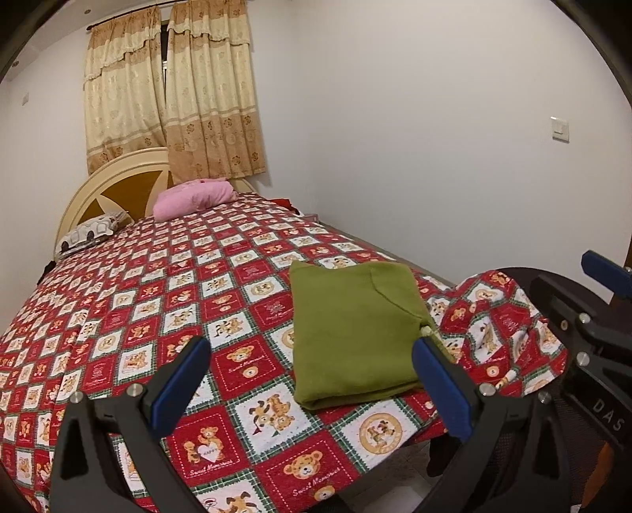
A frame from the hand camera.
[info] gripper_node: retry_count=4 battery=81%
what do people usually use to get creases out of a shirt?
an iron

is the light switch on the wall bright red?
no, the light switch is white.

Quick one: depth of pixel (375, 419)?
9.4 inches

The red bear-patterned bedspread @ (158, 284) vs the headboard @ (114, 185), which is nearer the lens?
the red bear-patterned bedspread

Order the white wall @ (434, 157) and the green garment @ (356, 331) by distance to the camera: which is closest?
the green garment

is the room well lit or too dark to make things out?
it's lit well enough to make out everything on the bed clearly.

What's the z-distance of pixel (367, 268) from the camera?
17.4 inches

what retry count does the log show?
the log shows a retry count of 4.

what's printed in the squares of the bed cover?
the squares have cartoon teddy bears and other little animal designs on them.

